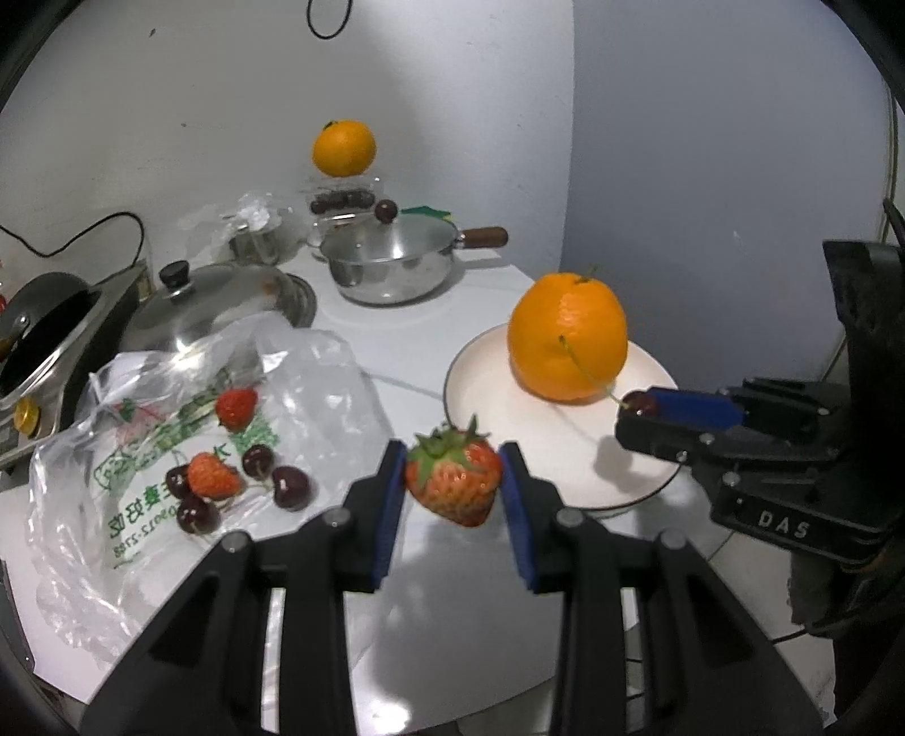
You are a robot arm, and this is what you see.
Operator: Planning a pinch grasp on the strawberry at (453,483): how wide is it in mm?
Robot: 30 millimetres
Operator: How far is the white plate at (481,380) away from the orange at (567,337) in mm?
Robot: 83 millimetres
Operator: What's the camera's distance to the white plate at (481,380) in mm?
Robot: 273 millimetres
